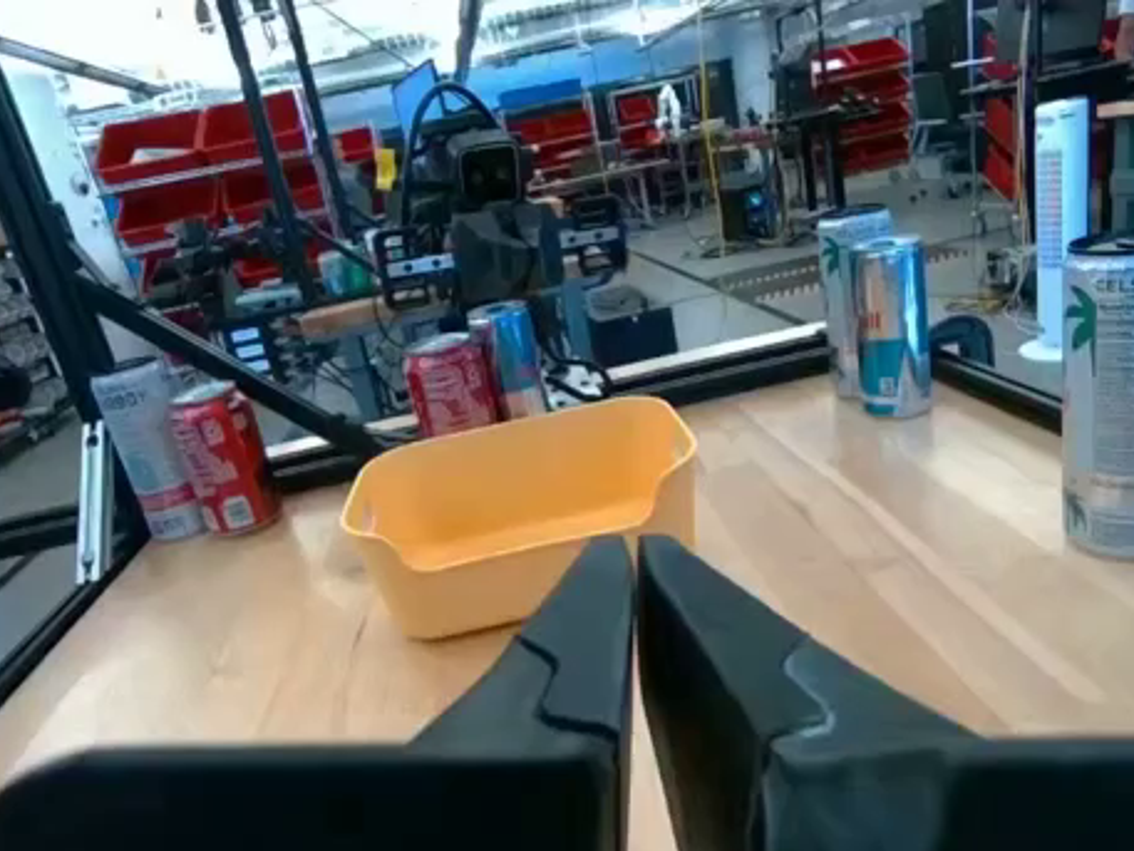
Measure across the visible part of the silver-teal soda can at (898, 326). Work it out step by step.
True size ≈ 4.8 cm
Edge pixels: (860, 330), (927, 324)
Apparent size = √((927 − 860)² + (330 − 324)²) = 67 px
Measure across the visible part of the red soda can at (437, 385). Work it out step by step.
True size ≈ 6.4 cm
Edge pixels: (409, 393), (486, 374)
Apparent size = √((486 − 409)² + (393 − 374)²) = 79 px
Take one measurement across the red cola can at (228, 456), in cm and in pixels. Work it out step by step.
True size ≈ 6.2 cm
Edge pixels: (186, 469), (262, 446)
Apparent size = √((262 − 186)² + (469 − 446)²) = 79 px
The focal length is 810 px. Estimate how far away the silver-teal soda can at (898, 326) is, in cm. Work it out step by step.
Distance from the camera = focal length × true size ÷ apparent size = 810 × 4.8 ÷ 67 = 58.0 cm
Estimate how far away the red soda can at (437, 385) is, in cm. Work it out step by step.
Distance from the camera = focal length × true size ÷ apparent size = 810 × 6.4 ÷ 79 = 65.6 cm
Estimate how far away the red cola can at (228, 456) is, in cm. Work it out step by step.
Distance from the camera = focal length × true size ÷ apparent size = 810 × 6.2 ÷ 79 = 63.6 cm
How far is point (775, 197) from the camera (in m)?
4.85
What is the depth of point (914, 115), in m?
4.58
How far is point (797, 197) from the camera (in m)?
4.88
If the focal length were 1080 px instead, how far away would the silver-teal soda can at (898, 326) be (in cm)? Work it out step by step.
Distance from the camera = focal length × true size ÷ apparent size = 1080 × 4.8 ÷ 67 = 77.4 cm
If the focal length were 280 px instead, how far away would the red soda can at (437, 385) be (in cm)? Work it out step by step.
Distance from the camera = focal length × true size ÷ apparent size = 280 × 6.4 ÷ 79 = 22.7 cm
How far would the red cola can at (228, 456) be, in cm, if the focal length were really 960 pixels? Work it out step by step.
Distance from the camera = focal length × true size ÷ apparent size = 960 × 6.2 ÷ 79 = 75.3 cm
